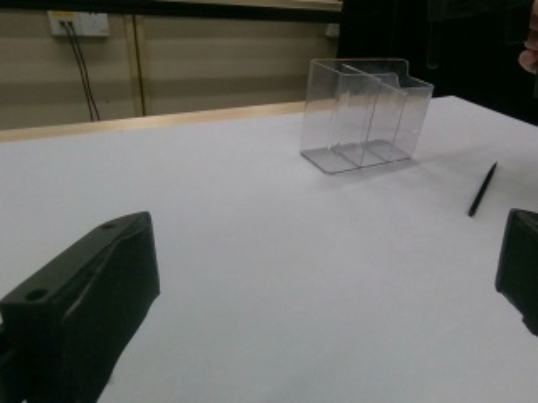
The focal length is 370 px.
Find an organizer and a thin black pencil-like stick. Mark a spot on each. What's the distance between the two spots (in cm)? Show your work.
Organizer: pixel (365, 99), depth: about 34.2 cm
Thin black pencil-like stick: pixel (490, 173), depth: about 40.7 cm
Offset across the image: about 16.6 cm
Depth offset = 40.7 - 34.2 = 6.5 cm
Distance = sqrt(offset across the image^2 + depth offset^2) = sqrt(16.6^2 + 6.5^2) = 17.8 cm
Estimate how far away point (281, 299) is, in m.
0.224
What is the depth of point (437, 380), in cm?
18.9
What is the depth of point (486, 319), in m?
0.228
